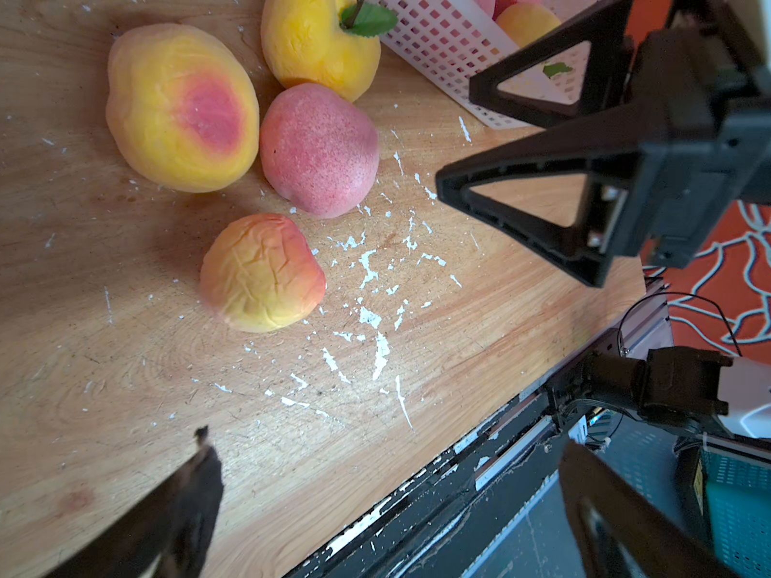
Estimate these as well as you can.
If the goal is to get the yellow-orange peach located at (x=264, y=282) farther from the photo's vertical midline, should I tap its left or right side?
Right

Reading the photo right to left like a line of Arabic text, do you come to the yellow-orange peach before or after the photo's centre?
After

